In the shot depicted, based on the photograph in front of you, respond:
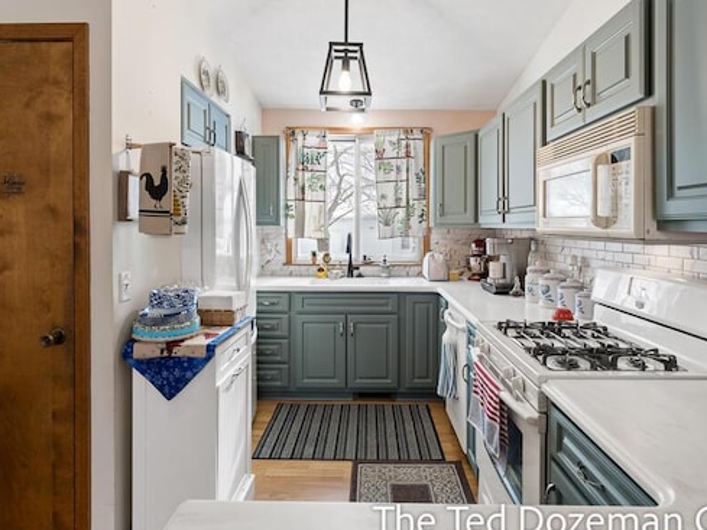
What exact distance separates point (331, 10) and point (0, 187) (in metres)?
2.10

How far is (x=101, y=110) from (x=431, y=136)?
3.14 m

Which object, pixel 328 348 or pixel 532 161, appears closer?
pixel 532 161

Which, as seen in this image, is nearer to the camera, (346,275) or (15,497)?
(15,497)

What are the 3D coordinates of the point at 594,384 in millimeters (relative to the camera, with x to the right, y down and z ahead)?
(707, 351, 1472)

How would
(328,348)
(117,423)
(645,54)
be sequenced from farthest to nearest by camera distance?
(328,348), (117,423), (645,54)

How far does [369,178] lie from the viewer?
465 centimetres

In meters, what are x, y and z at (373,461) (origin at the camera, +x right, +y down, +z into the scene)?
(0.12, 1.14, 2.94)

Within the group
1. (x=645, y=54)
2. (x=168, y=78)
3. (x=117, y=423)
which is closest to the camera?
(x=645, y=54)

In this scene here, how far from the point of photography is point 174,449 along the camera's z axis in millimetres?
2035

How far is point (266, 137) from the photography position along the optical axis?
4.17 meters

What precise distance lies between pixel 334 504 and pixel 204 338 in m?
1.39

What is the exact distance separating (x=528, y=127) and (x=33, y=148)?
7.71 feet

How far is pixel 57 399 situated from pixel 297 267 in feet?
8.93

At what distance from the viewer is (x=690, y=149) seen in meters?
1.32

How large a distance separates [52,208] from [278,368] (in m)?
2.26

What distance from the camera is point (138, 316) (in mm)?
2127

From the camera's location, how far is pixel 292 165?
4.55 meters

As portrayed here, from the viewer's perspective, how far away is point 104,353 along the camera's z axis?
199cm

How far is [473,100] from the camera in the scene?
14.2ft

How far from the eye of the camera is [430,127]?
4.55 metres

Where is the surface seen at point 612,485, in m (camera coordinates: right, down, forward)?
(0.57, 0.49, 1.11)

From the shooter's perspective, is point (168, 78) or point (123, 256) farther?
point (168, 78)
